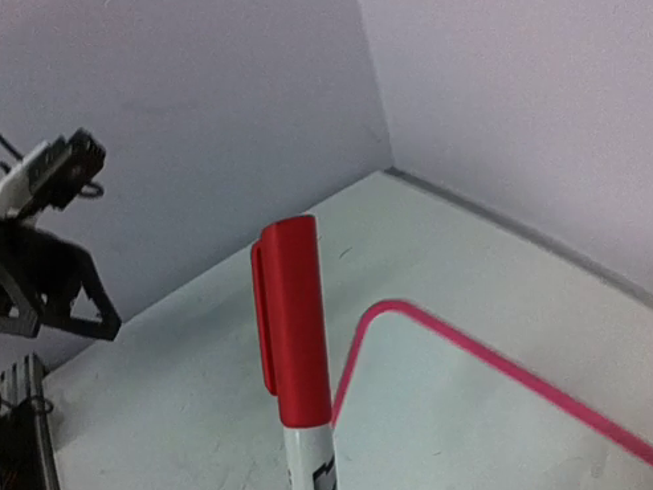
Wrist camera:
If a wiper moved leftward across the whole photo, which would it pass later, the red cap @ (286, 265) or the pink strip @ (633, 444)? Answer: the red cap
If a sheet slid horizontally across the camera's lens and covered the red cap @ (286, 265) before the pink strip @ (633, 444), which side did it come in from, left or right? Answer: left
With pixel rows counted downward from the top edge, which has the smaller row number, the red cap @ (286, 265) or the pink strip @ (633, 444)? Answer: the red cap
